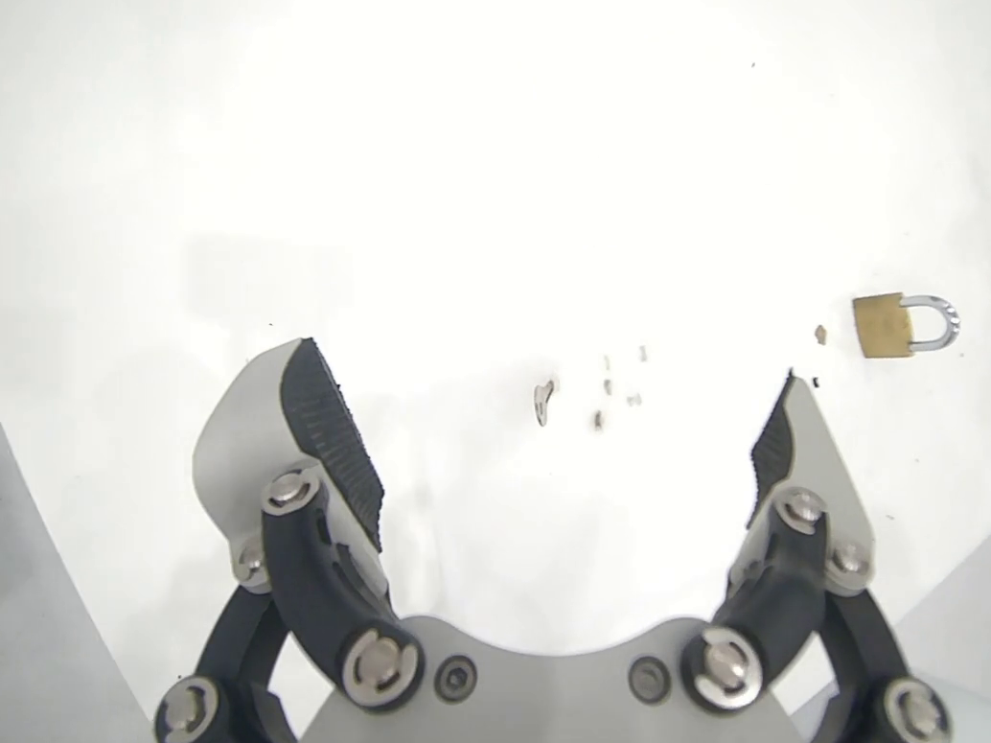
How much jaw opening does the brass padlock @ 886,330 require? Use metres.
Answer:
It's about 0.040 m across.
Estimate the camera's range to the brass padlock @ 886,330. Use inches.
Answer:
12.2 in from the camera.
